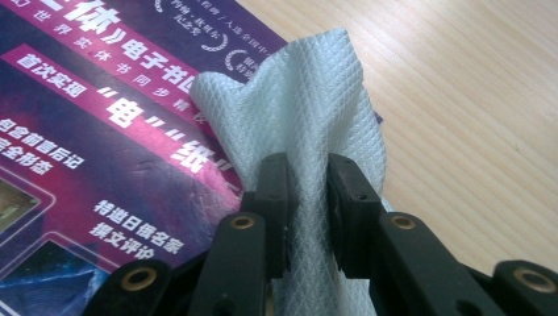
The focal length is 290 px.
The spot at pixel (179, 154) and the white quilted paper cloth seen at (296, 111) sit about 5.1 centimetres from each other.
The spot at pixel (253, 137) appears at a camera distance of 9.8 centimetres.
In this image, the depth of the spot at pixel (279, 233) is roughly 7.2 centimetres.
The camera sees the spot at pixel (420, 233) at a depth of 6.2 centimetres.
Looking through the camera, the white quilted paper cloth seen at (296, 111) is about 9.2 centimetres away.
